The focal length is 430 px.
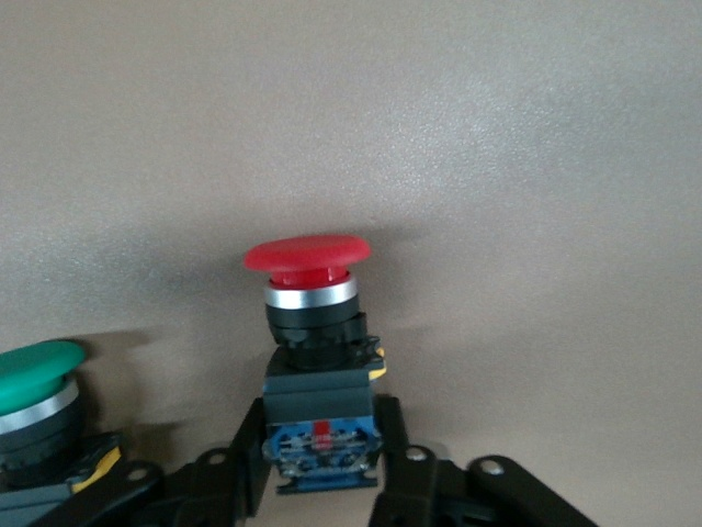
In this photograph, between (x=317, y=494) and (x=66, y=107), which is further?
(x=317, y=494)

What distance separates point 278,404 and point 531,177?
0.373 ft

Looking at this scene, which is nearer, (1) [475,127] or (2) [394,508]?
(2) [394,508]

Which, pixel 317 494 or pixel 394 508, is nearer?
pixel 394 508

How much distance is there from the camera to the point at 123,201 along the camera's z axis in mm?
148

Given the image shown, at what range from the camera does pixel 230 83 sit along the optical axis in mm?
143

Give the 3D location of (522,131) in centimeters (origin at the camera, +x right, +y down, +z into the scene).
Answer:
(5.8, -4.6, 14.5)

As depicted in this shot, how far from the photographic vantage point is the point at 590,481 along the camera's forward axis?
0.536 feet

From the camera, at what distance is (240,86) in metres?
0.14

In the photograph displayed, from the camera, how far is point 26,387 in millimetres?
128

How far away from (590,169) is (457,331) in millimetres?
73

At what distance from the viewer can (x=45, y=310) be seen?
15.3cm

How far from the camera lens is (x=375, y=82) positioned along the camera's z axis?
0.14 metres

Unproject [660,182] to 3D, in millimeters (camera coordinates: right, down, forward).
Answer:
(108, -29, 148)

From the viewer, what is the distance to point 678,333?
15.5cm

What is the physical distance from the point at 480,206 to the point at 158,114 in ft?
0.38
